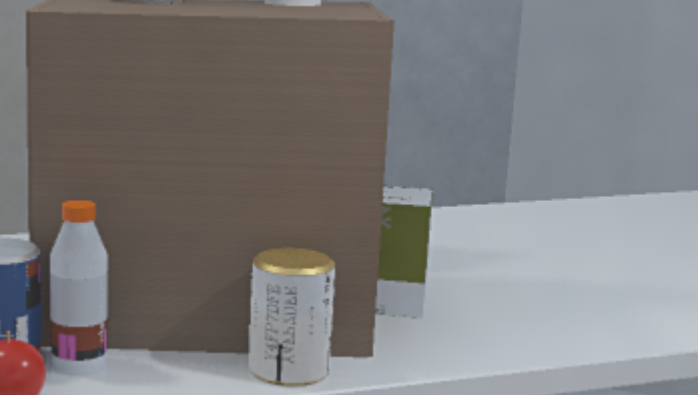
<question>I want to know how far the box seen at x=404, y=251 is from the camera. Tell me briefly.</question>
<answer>Roughly 1247 mm from the viewpoint.</answer>
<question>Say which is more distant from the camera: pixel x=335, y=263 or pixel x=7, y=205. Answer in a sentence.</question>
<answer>I'd go with pixel x=7, y=205.</answer>
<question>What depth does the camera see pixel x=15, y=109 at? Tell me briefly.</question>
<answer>Approximately 2383 mm.</answer>
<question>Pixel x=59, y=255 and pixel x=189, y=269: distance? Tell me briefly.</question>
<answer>Around 134 mm.</answer>
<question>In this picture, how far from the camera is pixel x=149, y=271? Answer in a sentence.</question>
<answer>It's roughly 1100 mm from the lens.</answer>
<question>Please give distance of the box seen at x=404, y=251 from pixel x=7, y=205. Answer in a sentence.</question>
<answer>My estimate is 1409 mm.</answer>
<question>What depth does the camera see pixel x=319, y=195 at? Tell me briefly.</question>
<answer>1098 mm or so.</answer>
